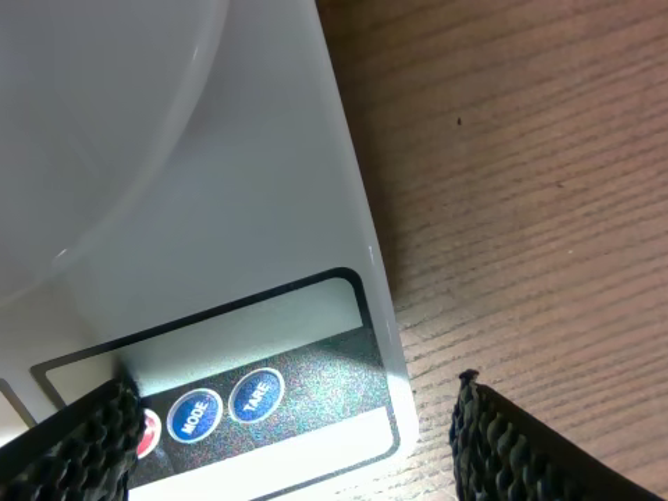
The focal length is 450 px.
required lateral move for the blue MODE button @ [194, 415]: left
